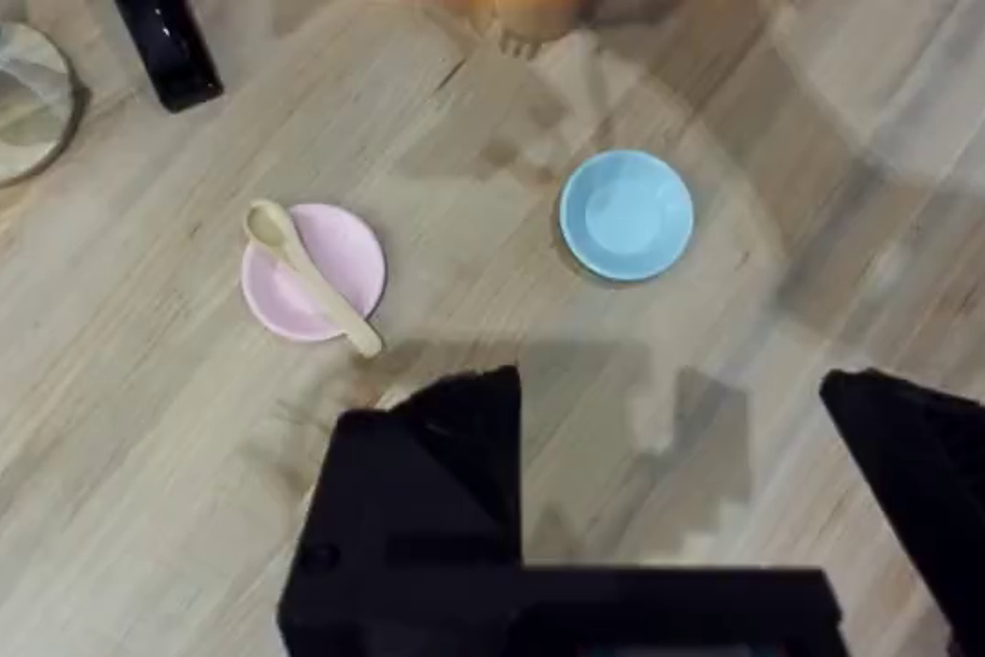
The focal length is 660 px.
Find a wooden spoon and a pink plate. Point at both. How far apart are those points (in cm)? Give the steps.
Wooden spoon: pixel (269, 227), depth ≈ 37.3 cm
Pink plate: pixel (342, 245), depth ≈ 38.2 cm
Offset in the image plane ≈ 3.9 cm
Depth offset = 38.2 - 37.3 = 0.9 cm
Straight-line distance = sqrt(offset in the image plane^2 + depth offset^2) = sqrt(3.9^2 + 0.9^2) = 4.0 cm
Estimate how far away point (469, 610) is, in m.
0.095
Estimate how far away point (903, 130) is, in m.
0.421
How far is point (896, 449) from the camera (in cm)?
13.5
